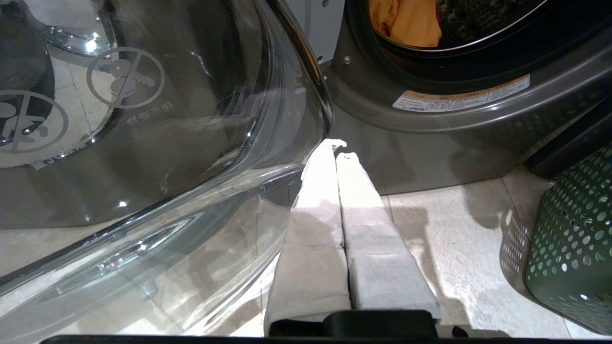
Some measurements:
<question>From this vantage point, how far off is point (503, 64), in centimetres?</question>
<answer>49.4 cm</answer>
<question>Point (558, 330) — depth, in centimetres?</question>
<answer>64.8 cm</answer>
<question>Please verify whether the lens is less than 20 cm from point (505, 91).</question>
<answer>Nope</answer>
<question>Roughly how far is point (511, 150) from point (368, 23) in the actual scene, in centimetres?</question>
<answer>49.3 cm</answer>
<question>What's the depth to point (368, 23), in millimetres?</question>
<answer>365 mm</answer>
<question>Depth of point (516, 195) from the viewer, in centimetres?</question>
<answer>80.0 cm</answer>
